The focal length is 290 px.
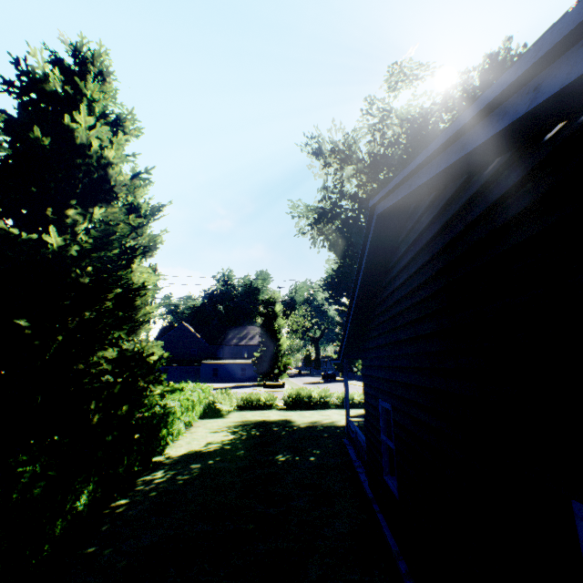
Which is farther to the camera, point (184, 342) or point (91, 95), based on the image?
point (184, 342)

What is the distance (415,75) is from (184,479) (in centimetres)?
2500

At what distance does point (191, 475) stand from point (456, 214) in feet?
33.9

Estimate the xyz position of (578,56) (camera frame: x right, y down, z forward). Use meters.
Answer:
(1.10, -0.90, 1.12)

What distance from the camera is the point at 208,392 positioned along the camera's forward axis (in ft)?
68.5

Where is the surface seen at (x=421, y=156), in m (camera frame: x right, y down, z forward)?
(1.09, -1.13, 2.44)

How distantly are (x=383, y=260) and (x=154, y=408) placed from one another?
10.3 m

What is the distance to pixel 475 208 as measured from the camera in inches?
107

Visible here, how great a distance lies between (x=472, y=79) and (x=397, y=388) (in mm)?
22059

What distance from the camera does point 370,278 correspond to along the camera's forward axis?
19.6 ft

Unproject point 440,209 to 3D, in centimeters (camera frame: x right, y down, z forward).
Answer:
(176, -96, 344)

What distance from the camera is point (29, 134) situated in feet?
24.0

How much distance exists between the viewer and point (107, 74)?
1012cm

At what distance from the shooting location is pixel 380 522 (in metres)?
6.19

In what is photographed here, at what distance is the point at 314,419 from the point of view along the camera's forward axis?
60.0 feet

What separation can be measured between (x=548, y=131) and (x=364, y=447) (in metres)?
8.97

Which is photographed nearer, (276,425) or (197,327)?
(276,425)

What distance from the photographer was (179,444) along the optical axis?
1263 cm

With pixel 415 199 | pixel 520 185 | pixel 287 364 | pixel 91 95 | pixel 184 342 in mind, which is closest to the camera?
pixel 520 185

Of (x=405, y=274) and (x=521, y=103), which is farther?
(x=405, y=274)

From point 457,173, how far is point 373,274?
318 cm

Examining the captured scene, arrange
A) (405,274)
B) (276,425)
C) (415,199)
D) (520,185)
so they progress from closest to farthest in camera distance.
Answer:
1. (520,185)
2. (415,199)
3. (405,274)
4. (276,425)

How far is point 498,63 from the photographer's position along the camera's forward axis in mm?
16875
